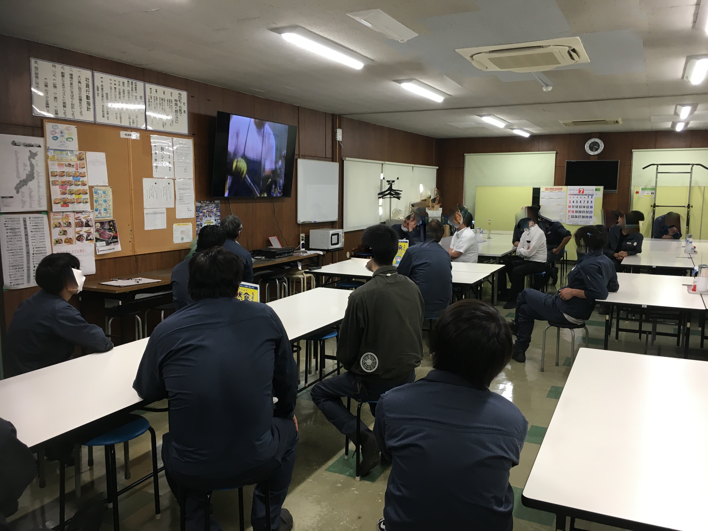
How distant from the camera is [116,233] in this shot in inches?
188

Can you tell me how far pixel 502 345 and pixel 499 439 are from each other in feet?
0.79

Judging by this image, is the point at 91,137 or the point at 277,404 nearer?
the point at 277,404

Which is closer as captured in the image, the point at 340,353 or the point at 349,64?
the point at 340,353

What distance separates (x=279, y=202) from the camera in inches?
278

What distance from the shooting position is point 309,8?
3.35m

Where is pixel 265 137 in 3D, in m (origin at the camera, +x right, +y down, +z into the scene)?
(-1.10, -1.58, 6.39)

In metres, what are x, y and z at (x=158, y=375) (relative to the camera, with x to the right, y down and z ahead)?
(-0.73, 0.41, 1.92)

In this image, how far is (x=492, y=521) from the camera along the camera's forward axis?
1.31m

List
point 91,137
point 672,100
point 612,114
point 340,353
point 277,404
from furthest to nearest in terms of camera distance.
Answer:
point 612,114, point 672,100, point 91,137, point 340,353, point 277,404

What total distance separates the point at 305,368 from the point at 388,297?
1623mm

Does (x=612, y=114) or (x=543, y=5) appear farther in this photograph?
(x=612, y=114)

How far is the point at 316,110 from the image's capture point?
7.64 meters

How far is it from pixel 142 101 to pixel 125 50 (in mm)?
668

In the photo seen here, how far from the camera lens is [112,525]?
7.92ft

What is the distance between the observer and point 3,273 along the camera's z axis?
4.02m

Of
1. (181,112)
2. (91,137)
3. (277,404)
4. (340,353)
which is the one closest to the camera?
(277,404)

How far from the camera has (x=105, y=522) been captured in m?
2.44

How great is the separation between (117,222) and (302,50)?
230cm

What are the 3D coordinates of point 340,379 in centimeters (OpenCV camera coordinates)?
(-8, 63, 284)

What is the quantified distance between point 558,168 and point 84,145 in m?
9.46

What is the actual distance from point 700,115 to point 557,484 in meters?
8.47

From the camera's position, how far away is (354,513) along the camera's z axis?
2.53m
